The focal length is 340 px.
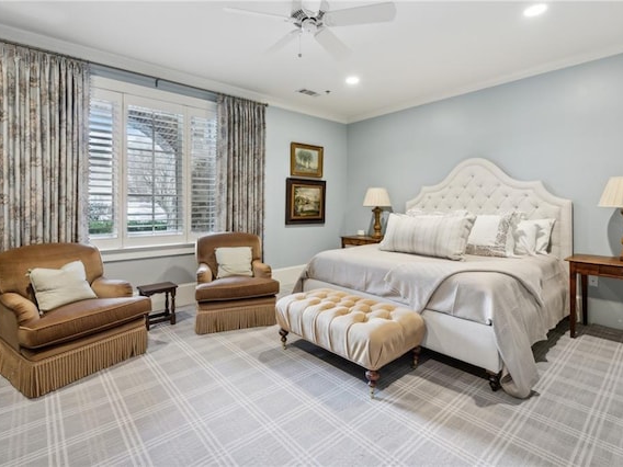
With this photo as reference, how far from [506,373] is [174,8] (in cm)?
362

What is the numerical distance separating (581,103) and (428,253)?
227 cm

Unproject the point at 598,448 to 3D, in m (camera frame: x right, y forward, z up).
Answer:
(1.47, 1.77, -1.11)

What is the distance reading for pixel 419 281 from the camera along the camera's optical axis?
2.72 meters

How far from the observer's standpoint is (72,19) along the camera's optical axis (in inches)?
109

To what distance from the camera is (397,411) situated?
6.80 ft

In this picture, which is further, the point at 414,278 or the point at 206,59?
the point at 206,59

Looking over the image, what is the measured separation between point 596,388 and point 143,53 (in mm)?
4828

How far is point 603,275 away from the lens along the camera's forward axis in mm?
3051

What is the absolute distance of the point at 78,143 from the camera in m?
3.24

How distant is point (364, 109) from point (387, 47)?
2.17 m

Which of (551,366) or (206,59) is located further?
(206,59)

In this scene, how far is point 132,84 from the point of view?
12.0 feet

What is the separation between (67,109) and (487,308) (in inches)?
158

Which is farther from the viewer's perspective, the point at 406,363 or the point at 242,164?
the point at 242,164

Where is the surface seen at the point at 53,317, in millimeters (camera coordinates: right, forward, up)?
(-1794, 2274, -582)

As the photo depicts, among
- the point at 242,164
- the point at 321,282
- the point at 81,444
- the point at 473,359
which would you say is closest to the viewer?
the point at 81,444

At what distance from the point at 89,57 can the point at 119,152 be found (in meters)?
0.95

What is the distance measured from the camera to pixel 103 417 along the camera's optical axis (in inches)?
77.2

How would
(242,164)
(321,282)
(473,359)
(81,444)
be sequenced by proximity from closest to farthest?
(81,444) < (473,359) < (321,282) < (242,164)

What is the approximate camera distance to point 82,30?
2.95m

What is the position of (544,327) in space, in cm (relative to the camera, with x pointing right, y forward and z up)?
(193, 284, -78)

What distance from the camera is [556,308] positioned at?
126 inches
